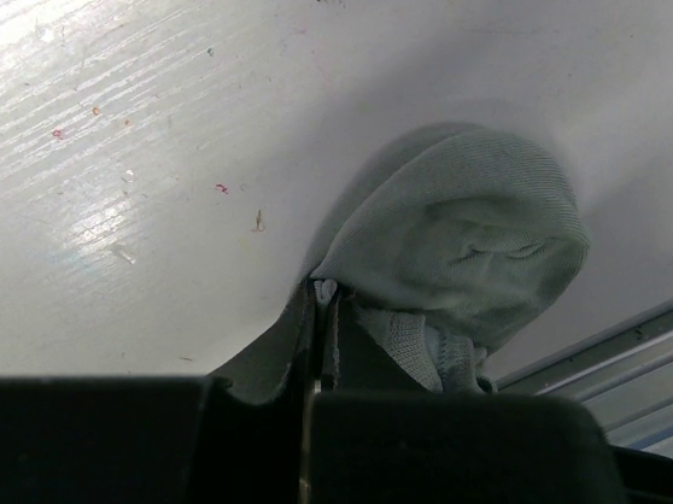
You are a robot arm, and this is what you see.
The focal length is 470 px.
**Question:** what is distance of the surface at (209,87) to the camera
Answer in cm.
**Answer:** 12.1

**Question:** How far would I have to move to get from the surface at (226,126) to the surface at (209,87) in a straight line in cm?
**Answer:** 1.1

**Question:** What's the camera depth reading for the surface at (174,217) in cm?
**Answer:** 13.8

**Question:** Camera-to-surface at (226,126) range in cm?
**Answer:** 12.7

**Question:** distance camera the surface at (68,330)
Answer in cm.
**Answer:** 15.4

